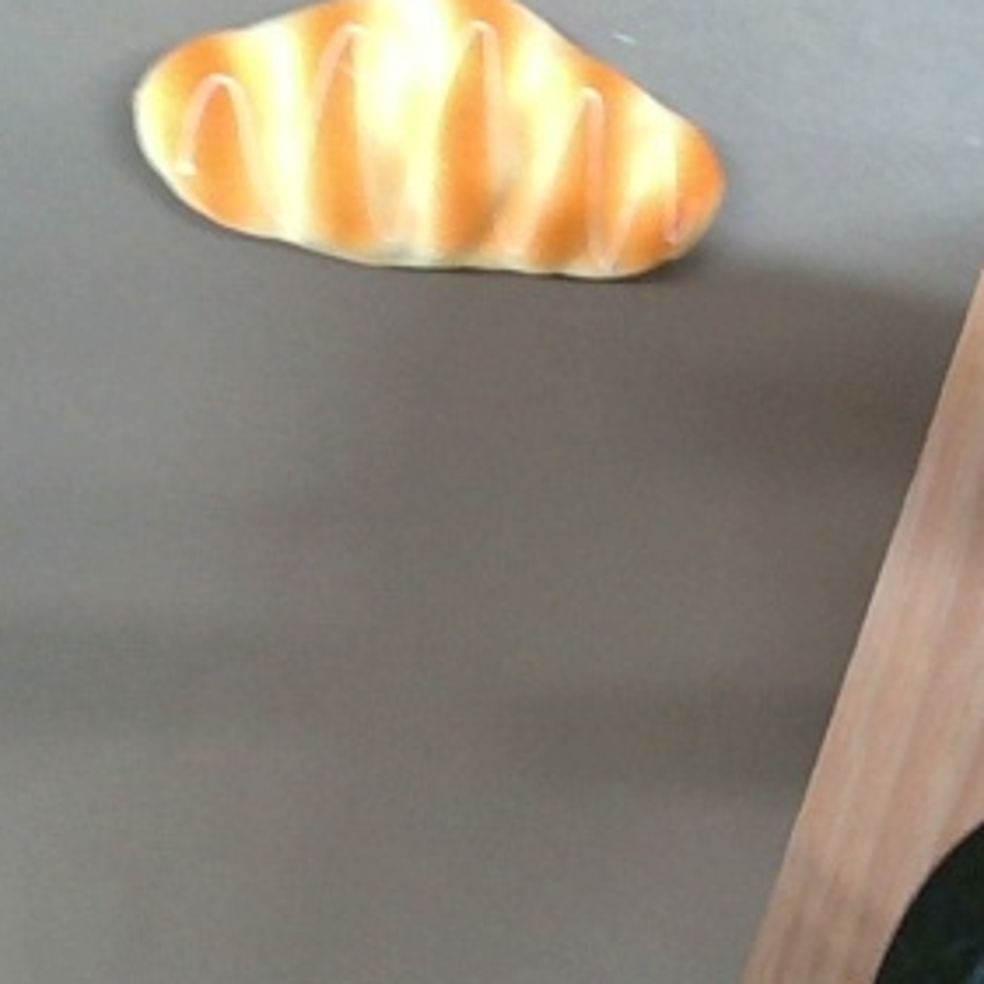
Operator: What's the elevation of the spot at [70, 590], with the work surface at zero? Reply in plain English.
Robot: Relative to the work surface, the height of the spot at [70, 590] is 0.0 cm.
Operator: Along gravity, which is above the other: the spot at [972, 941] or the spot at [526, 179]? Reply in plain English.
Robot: The one that's higher is the spot at [972, 941].
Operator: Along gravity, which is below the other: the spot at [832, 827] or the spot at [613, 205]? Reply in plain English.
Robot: Of the spot at [832, 827] and the spot at [613, 205], the spot at [613, 205] is lower.
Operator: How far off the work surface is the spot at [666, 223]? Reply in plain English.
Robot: Measured up from the work surface, the spot at [666, 223] is at 2.7 cm.
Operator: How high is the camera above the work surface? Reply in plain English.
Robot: The lens's height over the work surface is 34.9 cm.
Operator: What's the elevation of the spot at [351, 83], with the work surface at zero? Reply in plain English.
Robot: Relative to the work surface, the height of the spot at [351, 83] is 3.6 cm.
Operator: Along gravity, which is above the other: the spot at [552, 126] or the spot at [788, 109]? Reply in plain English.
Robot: The one that's higher is the spot at [552, 126].
